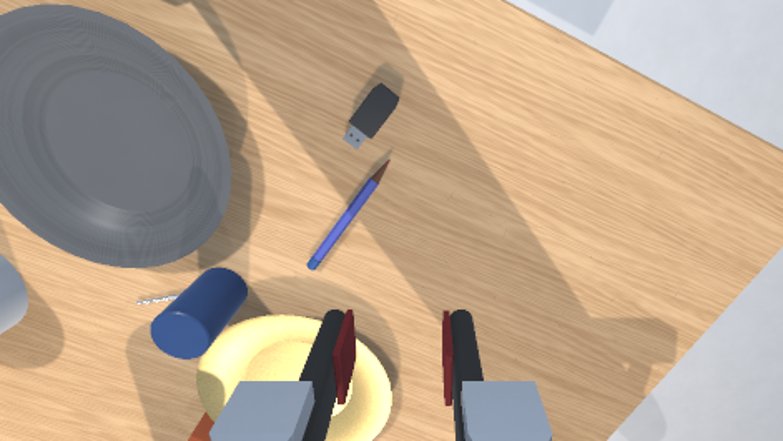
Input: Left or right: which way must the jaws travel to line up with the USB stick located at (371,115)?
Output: left
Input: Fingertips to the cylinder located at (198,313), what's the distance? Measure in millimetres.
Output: approx. 181 millimetres
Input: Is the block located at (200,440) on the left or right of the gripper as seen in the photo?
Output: left
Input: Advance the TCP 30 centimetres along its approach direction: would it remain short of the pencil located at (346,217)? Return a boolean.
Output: false
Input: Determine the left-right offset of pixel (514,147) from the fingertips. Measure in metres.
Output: 0.07 metres to the right
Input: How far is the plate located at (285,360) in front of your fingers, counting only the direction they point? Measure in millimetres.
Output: approx. 144 millimetres
